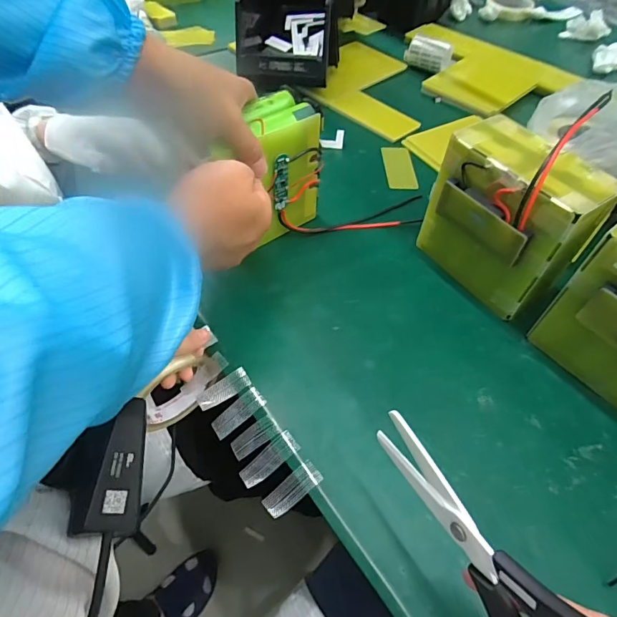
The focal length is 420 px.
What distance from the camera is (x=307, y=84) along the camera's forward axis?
678mm

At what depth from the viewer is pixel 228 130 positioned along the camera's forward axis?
1.161 feet

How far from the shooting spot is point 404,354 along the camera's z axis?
0.410 m

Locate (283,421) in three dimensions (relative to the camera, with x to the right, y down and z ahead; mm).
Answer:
(-21, 98, 365)

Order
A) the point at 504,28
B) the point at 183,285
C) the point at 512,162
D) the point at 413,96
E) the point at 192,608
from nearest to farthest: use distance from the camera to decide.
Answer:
the point at 183,285, the point at 512,162, the point at 413,96, the point at 192,608, the point at 504,28

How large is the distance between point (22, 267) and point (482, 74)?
0.810 m

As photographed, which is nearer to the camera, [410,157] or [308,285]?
[308,285]

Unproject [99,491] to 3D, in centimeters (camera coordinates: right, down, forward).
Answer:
(-10.8, 9.4, 21.8)

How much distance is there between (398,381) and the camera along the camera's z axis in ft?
1.285

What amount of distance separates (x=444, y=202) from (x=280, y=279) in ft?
0.606

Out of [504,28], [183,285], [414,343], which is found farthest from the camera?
[504,28]

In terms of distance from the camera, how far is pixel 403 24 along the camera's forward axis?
0.862 m

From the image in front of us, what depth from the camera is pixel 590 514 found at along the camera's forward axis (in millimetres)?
327

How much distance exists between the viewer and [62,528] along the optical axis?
0.706ft

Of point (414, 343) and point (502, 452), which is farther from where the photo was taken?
point (414, 343)

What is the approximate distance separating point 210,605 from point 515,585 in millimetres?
851

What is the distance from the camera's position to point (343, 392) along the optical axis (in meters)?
0.382

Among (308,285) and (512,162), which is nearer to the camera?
(512,162)

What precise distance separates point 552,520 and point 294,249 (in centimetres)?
34.7

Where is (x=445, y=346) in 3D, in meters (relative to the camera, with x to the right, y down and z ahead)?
(0.136, 0.037, 0.418)

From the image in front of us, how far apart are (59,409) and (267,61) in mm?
696

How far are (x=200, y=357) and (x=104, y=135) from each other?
1.134 feet

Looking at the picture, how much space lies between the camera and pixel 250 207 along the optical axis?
319 mm
